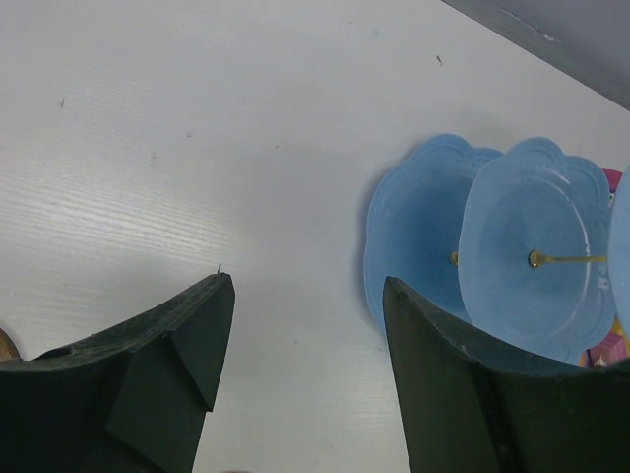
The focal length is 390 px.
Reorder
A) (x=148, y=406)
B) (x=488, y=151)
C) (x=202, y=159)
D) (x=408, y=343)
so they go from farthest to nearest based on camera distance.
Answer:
(x=488, y=151), (x=202, y=159), (x=408, y=343), (x=148, y=406)

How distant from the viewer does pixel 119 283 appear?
294 millimetres

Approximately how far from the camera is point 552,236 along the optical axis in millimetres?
344

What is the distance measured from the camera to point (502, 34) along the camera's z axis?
47.6 cm

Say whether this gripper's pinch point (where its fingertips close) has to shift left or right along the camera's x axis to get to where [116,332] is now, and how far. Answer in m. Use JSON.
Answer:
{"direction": "left", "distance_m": 0.042}

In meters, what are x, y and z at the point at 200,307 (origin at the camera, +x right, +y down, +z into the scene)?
(-0.033, 0.019, 0.108)

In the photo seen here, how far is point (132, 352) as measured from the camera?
2.89 inches

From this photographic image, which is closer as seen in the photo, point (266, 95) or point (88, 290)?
point (88, 290)

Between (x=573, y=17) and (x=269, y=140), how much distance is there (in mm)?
432

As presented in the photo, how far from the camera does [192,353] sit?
10.2 cm

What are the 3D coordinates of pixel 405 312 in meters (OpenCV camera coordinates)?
(0.024, 0.020, 0.108)

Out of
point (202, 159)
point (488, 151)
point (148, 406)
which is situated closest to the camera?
point (148, 406)

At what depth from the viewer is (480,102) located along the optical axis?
1.491ft

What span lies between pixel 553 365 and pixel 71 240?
0.310 m

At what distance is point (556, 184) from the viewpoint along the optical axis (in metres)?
0.341

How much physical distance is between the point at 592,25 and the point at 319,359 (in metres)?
0.534

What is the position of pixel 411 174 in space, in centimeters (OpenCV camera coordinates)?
(9.5, -6.7, 39.5)

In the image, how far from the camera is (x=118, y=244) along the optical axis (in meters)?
0.294

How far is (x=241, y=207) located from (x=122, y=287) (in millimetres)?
113

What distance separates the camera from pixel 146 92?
0.305 m

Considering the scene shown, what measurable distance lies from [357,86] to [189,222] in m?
0.213

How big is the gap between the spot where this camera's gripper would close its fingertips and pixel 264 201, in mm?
204

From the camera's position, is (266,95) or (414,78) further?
(414,78)

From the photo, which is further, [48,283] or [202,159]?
[202,159]

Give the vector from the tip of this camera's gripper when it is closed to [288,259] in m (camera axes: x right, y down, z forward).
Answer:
(-0.023, 0.001, 0.201)

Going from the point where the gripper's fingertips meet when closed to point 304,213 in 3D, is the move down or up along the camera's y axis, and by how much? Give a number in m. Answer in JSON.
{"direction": "up", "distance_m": 0.041}

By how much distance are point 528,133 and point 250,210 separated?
0.375 meters
